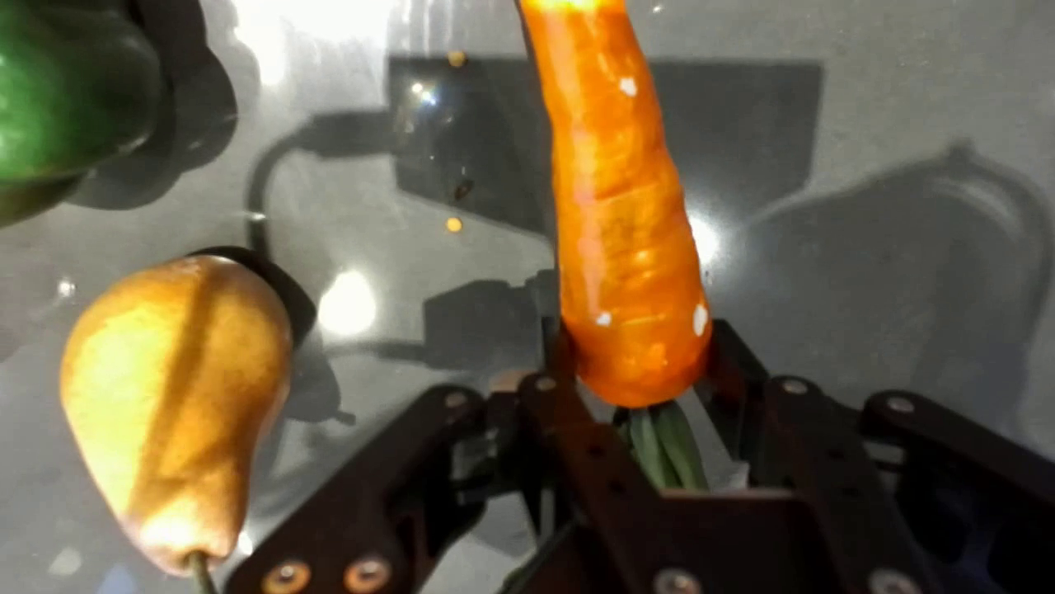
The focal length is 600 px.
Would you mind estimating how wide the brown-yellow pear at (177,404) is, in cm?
Approximately 6.0 cm.

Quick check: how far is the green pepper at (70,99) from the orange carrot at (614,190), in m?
Approximately 0.120 m.

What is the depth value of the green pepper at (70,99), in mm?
I'd estimate 130 mm.

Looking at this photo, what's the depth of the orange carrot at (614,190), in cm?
I'd estimate 14.1 cm.

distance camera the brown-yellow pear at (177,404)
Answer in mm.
The camera is 161 mm from the brown-yellow pear at (177,404).

